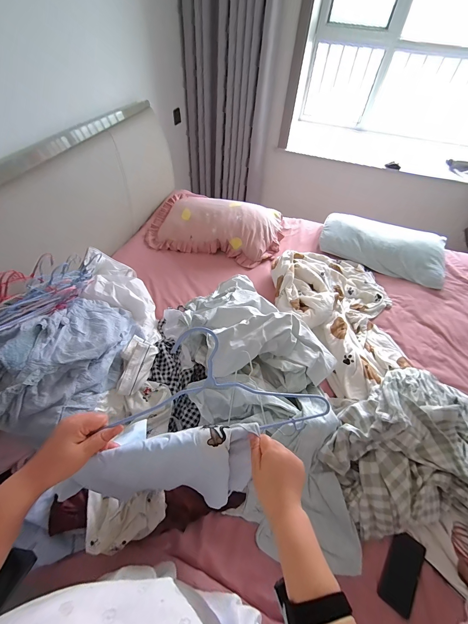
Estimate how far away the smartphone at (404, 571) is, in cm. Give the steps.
Edges: (411, 536), (392, 609)
Actual size across the view ~ 19.0 cm
Size in the image = sqrt((411 - 392)**2 + (609 - 536)**2) = 75 px
Focal length ~ 270 px
Distance from the camera = focal length * actual size / size in the image = 270 * 19.0 / 75 = 68.4 cm
